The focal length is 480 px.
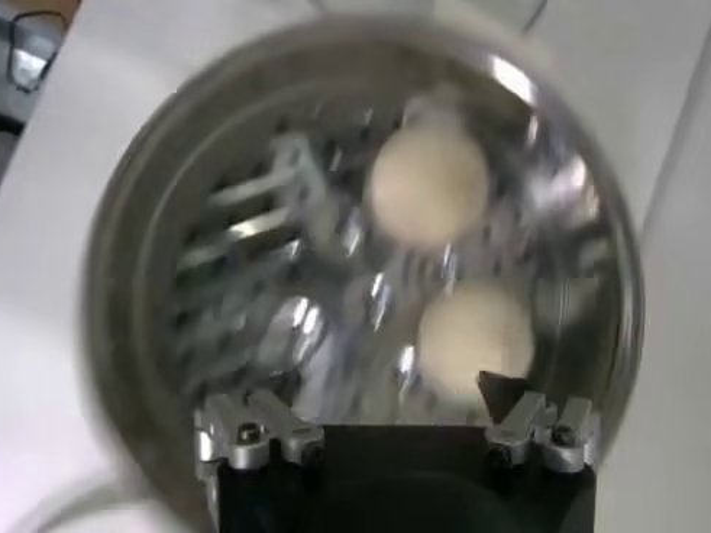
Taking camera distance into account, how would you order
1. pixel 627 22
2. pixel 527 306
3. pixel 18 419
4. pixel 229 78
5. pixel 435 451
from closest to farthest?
pixel 435 451, pixel 229 78, pixel 527 306, pixel 18 419, pixel 627 22

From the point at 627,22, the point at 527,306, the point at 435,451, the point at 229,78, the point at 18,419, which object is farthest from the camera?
the point at 627,22

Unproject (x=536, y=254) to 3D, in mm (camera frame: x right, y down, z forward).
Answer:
(120, -8, 309)

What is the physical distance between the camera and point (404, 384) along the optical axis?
0.312 meters

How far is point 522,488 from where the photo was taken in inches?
5.31

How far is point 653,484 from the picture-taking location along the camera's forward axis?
485mm

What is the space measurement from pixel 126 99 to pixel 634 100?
0.518 m

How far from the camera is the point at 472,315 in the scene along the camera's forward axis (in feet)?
0.929

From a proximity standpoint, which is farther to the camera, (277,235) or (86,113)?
(86,113)

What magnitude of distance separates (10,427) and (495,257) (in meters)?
0.431

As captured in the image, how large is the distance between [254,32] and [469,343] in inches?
13.92

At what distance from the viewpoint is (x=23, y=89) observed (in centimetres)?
93.0

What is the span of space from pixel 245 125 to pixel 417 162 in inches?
4.31

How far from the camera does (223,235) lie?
0.303 metres

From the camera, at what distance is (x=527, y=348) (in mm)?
288

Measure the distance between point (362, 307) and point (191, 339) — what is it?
109mm

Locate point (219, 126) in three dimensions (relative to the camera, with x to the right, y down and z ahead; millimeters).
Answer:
(-81, -83, 285)

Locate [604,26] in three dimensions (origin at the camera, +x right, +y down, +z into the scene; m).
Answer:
(0.269, -0.259, 0.503)

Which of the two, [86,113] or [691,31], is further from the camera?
[691,31]

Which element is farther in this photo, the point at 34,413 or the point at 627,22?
the point at 627,22

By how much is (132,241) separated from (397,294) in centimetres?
16.0

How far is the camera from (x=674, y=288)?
0.491 metres

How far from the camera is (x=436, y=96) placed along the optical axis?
0.309m
